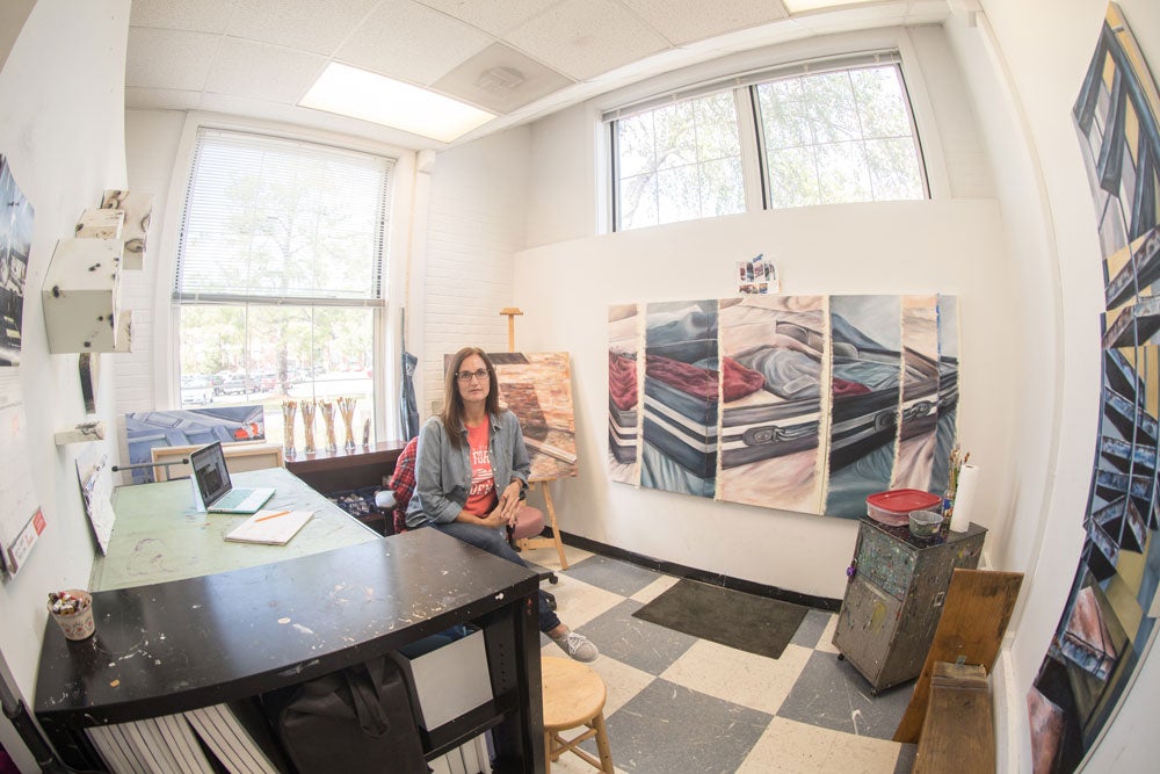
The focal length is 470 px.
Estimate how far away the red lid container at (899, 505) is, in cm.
230.7
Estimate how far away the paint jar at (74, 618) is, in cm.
89.4
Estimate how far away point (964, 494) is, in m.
2.062
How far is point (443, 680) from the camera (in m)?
1.111
